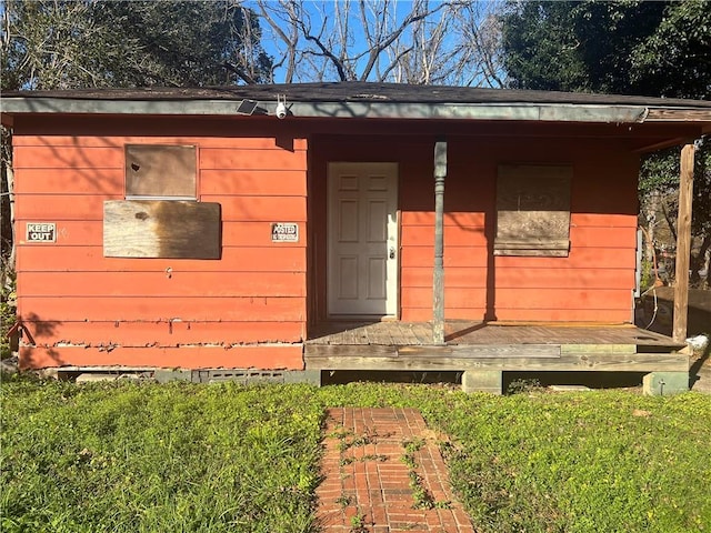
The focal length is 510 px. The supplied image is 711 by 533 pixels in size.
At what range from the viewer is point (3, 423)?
412cm

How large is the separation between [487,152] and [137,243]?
4.45 metres

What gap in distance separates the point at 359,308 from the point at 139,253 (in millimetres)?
2930

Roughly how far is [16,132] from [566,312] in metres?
6.84

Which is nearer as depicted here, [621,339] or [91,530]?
[91,530]

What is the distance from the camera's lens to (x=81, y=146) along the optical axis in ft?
17.6

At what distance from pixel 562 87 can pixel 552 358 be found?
8.65 m

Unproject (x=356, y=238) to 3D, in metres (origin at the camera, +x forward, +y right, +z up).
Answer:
(6.98, 0.01, 0.39)

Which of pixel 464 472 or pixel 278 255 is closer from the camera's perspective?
pixel 464 472

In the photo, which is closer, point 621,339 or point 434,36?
point 621,339

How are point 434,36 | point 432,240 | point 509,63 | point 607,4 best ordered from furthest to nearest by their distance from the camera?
point 434,36, point 509,63, point 607,4, point 432,240

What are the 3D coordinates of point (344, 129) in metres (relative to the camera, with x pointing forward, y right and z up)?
(5.62, -0.12, 1.52)

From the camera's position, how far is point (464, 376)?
216 inches

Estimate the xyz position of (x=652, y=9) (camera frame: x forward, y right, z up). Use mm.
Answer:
(8742, 5127, 4437)

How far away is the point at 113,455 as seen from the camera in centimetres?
355

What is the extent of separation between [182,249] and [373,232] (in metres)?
2.61

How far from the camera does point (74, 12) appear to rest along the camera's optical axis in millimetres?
10461

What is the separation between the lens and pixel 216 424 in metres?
4.17

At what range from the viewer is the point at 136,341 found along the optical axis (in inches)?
217

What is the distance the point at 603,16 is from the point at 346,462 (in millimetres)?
9598

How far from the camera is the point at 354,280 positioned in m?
7.00

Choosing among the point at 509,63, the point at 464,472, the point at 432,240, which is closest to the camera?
the point at 464,472

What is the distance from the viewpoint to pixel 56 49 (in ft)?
34.5
